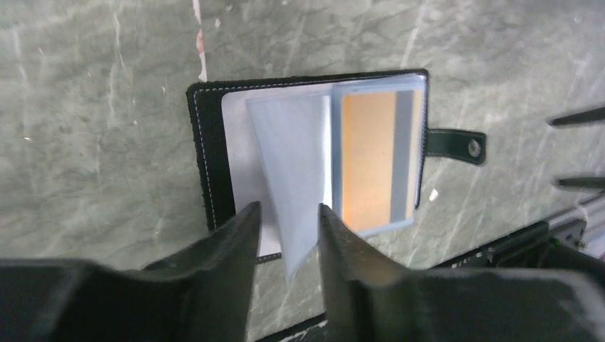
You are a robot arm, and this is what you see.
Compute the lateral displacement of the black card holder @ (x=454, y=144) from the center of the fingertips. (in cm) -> Estimate: 10.6 cm to the right.
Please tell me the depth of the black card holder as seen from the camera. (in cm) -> Around 20.2 cm.
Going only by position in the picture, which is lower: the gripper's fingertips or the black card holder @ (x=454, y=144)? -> In the picture, the gripper's fingertips appear lower than the black card holder @ (x=454, y=144).
